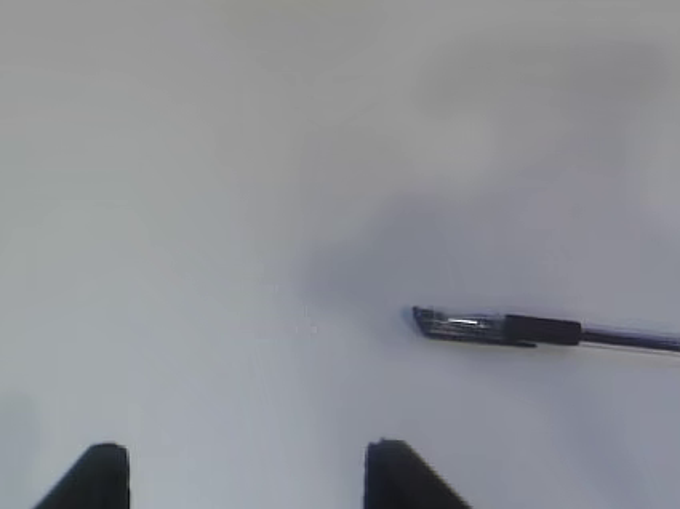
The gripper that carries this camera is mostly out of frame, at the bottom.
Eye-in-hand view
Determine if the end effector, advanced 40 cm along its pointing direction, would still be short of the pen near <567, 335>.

No.

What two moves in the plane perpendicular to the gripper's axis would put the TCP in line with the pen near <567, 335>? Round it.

Right: 14 cm, down: 6 cm.

